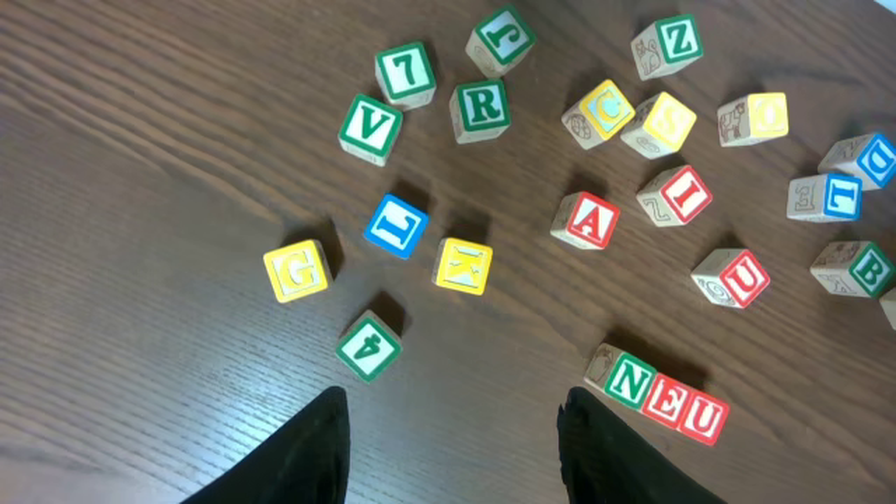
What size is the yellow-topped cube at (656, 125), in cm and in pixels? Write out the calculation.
Real size ≈ 3.7 cm
Opposite edges: (635, 111), (682, 142)
Size in the image = sqrt((682 - 635)^2 + (142 - 111)^2) = 56 px
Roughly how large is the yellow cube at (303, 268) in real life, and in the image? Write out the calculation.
Real size ≈ 3.3 cm
Opposite edges: (270, 280), (325, 261)
Size in the image = sqrt((325 - 270)^2 + (280 - 261)^2) = 58 px
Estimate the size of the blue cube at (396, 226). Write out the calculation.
Real size ≈ 3.1 cm
Opposite edges: (373, 214), (419, 238)
Size in the image = sqrt((419 - 373)^2 + (238 - 214)^2) = 52 px
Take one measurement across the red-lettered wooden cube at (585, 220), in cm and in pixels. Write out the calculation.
Real size ≈ 3.4 cm
Opposite edges: (574, 245), (596, 197)
Size in the image = sqrt((596 - 574)^2 + (245 - 197)^2) = 53 px
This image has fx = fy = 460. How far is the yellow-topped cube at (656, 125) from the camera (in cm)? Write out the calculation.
Distance = focal length * real size / size in the image = 460 * 3.7 / 56 = 30.4 cm
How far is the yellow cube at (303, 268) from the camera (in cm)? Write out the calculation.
Distance = focal length * real size / size in the image = 460 * 3.3 / 58 = 26.2 cm
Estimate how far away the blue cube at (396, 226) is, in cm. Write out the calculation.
Distance = focal length * real size / size in the image = 460 * 3.1 / 52 = 27.4 cm
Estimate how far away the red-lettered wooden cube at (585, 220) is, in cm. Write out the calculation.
Distance = focal length * real size / size in the image = 460 * 3.4 / 53 = 29.5 cm
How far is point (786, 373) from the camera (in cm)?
34.6
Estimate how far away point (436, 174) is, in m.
0.30
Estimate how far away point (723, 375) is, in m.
0.34
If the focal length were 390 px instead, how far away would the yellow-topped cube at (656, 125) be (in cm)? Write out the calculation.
Distance = focal length * real size / size in the image = 390 * 3.7 / 56 = 25.8 cm
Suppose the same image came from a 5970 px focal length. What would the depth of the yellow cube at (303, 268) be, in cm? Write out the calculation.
Distance = focal length * real size / size in the image = 5970 * 3.3 / 58 = 339.7 cm
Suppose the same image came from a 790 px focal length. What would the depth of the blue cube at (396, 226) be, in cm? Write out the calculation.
Distance = focal length * real size / size in the image = 790 * 3.1 / 52 = 47.1 cm
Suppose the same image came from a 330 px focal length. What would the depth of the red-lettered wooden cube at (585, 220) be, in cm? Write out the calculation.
Distance = focal length * real size / size in the image = 330 * 3.4 / 53 = 21.2 cm
